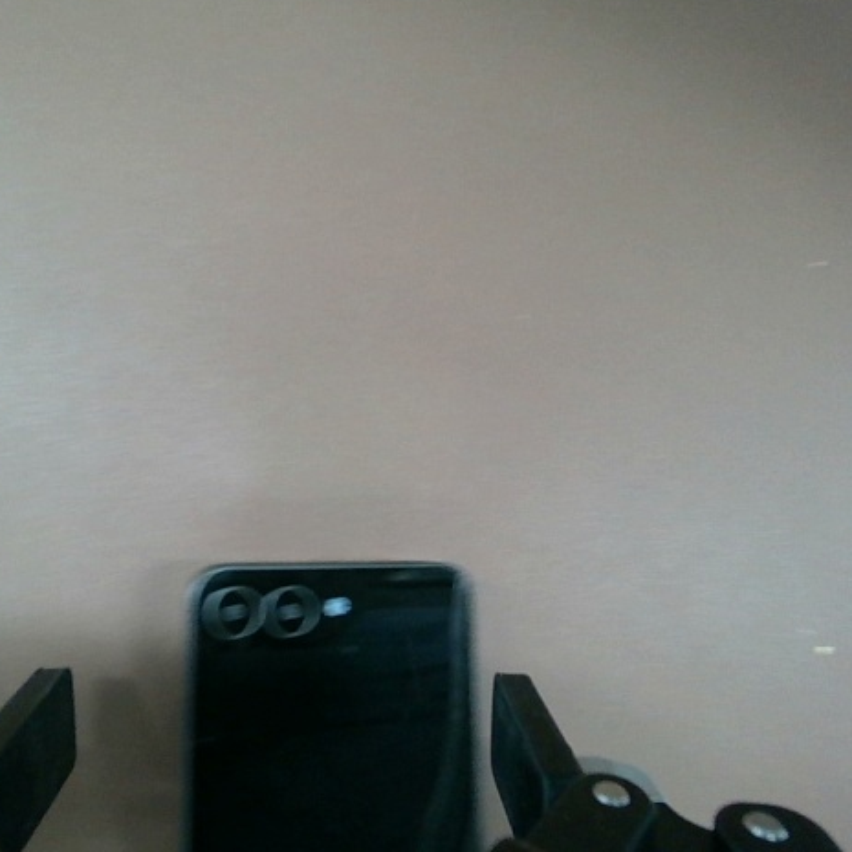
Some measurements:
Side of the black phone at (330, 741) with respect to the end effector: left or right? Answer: right
